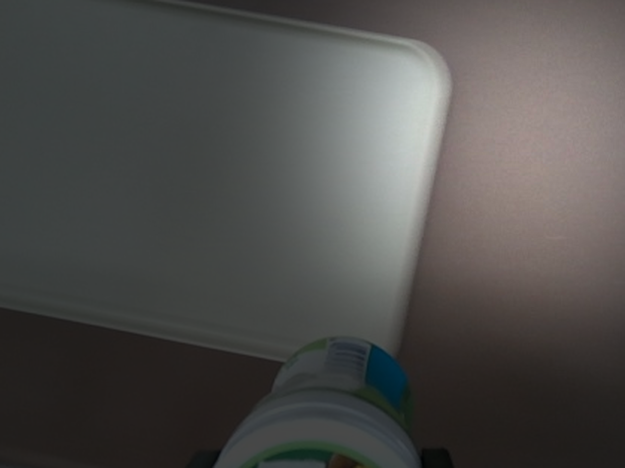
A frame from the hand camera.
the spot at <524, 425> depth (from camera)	47 cm
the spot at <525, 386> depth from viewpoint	47 cm
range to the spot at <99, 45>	47 cm
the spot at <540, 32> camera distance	42 cm
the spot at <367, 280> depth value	47 cm
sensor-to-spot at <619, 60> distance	42 cm
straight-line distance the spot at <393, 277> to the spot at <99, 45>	30 cm
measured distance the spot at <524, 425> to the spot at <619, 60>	30 cm
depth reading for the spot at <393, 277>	47 cm
